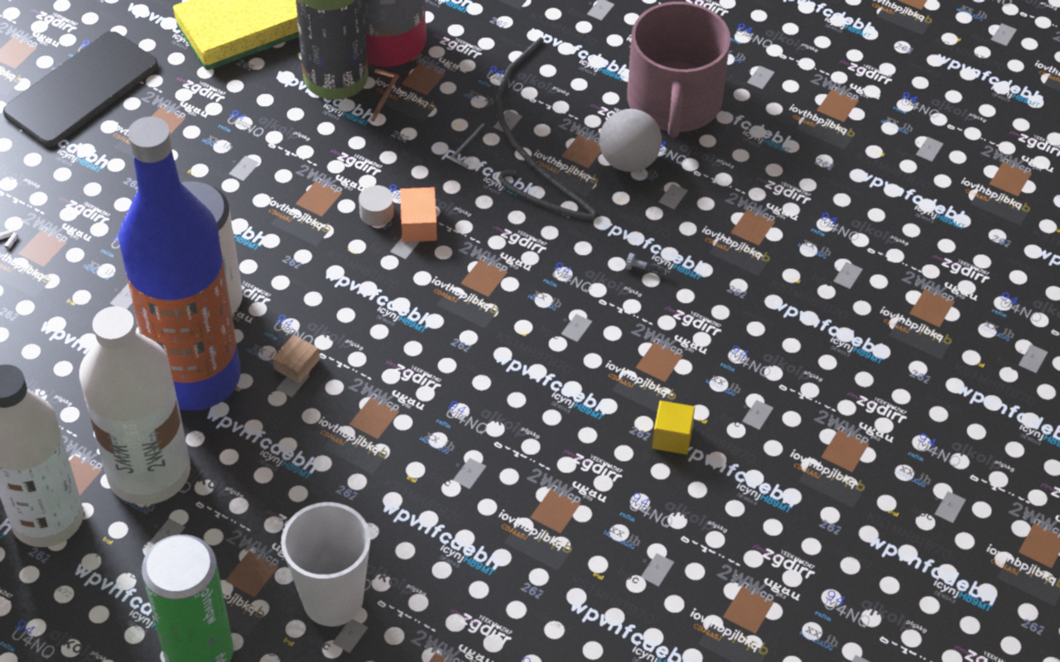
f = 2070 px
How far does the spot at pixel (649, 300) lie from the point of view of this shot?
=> Roughly 1.8 meters.
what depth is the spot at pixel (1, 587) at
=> Its depth is about 1.6 meters.
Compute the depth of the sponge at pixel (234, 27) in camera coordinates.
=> I'd estimate 2.0 meters.
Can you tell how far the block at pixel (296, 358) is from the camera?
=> Close to 1.7 meters.
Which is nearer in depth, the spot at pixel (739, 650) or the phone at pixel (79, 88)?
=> The spot at pixel (739, 650), it seems.
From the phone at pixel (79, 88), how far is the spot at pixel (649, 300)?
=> My estimate is 0.6 meters.
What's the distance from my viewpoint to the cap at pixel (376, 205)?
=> That's 1.8 meters.
